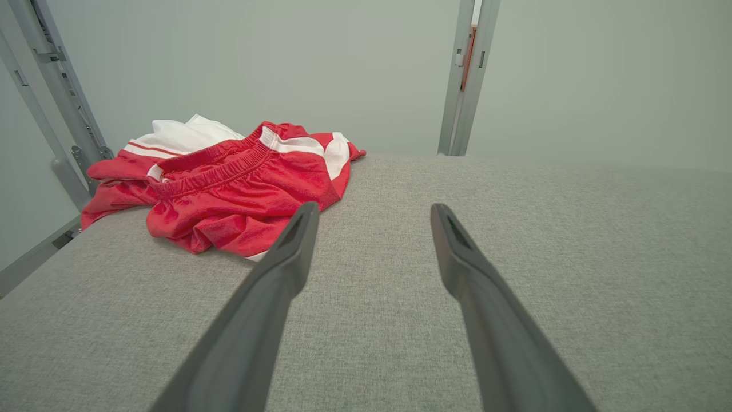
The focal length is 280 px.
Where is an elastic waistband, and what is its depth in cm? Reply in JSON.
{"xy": [250, 147], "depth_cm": 31.3}
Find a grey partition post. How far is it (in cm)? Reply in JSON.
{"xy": [489, 23], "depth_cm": 60.7}
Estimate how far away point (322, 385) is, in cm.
17.1
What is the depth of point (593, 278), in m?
0.234
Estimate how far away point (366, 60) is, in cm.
66.6
